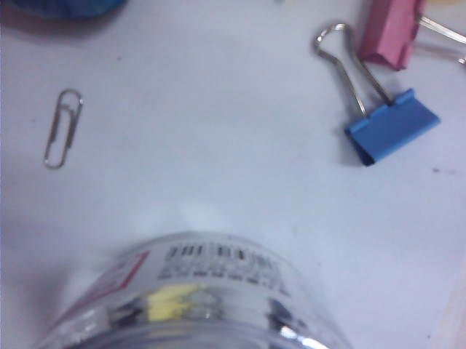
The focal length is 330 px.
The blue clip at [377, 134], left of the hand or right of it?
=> Right
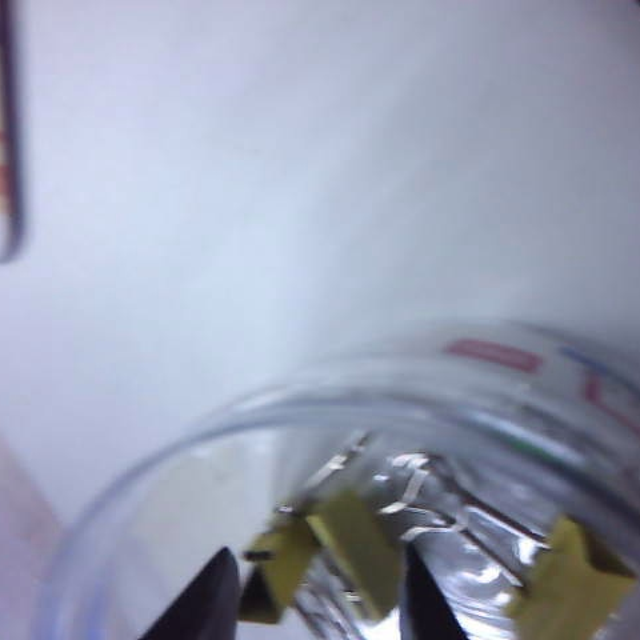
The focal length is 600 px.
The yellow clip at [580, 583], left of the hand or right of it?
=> Right
